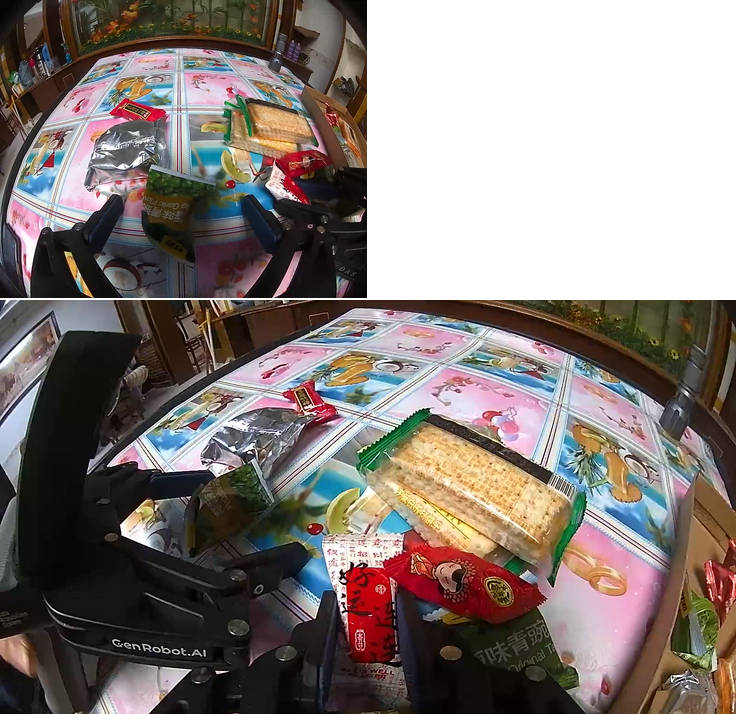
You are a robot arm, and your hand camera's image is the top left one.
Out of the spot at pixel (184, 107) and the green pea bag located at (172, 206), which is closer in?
the green pea bag located at (172, 206)

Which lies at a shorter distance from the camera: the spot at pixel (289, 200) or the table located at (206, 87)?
the spot at pixel (289, 200)

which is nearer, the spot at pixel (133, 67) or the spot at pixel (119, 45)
the spot at pixel (133, 67)

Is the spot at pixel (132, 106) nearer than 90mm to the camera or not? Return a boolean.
false

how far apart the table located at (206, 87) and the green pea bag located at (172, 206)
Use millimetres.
211mm

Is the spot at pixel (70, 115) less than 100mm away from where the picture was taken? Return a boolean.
false

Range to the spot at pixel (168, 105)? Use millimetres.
192mm

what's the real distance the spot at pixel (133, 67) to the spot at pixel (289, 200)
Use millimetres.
411mm

